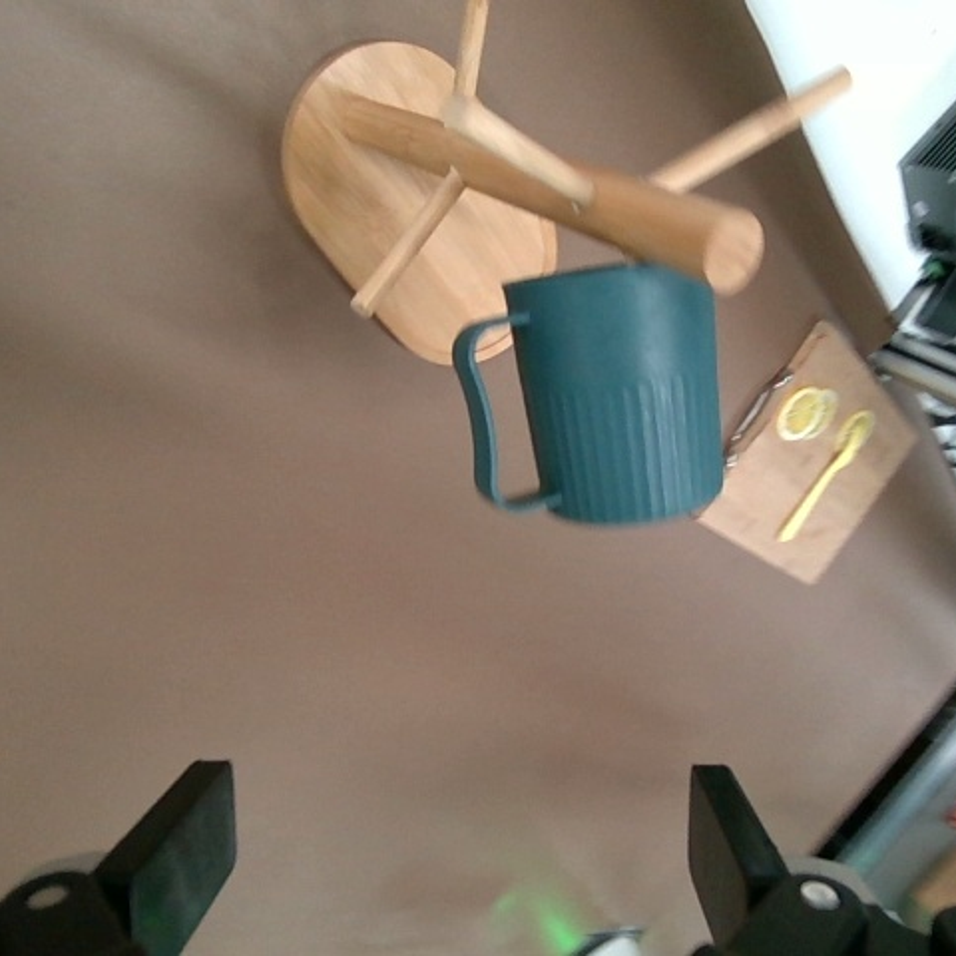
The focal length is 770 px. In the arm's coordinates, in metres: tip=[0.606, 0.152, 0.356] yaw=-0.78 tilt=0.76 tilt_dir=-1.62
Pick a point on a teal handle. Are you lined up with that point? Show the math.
Teal handle: at (465, 343)
Where the gripper would land if lowered straight down: (136, 281)
Offset right in the picture ≈ 0.091 m
Offset up in the picture ≈ 0.014 m (measured parallel to the ground, though from here the point appears below the landing spot)
Picture right, in the arm's axes = (cos(yaw), sin(yaw)) = (cos(-0.78), sin(-0.78)) = (0.711, -0.703)
Picture up, in the arm's axes = (-sin(yaw), cos(yaw)) = (0.703, 0.711)
Move = offset right × picture right + offset up × picture up = 0.091 × (0.711, -0.703) + 0.014 × (0.703, 0.711) = (0.075, -0.054) m
Goal = tip + move = (0.606, 0.152) + (0.075, -0.054) = (0.681, 0.098) m
Length of the move = √(0.075² + (-0.054)²) = 0.092 m
Lined up (within 0.02 m)? 0.092 ≥ 0.02, so no
